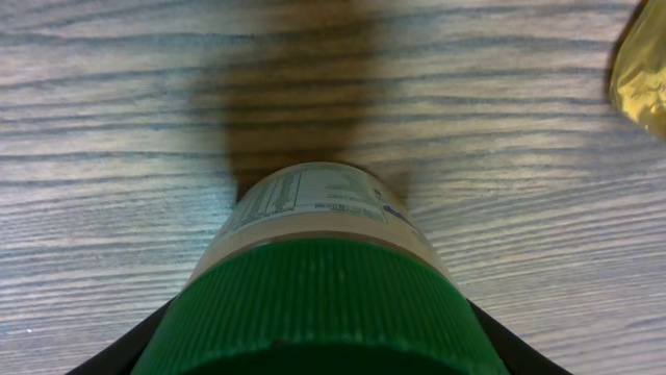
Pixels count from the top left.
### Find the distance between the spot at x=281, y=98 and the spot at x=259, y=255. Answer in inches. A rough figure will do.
About 2 in.

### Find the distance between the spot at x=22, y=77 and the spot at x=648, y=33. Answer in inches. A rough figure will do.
About 7 in.

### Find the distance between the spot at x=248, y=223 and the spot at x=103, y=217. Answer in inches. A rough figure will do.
About 3 in.

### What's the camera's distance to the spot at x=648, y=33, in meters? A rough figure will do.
About 0.10 m.

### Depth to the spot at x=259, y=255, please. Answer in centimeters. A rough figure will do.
About 7 cm.

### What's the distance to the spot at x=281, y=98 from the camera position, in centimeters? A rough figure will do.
About 10 cm.

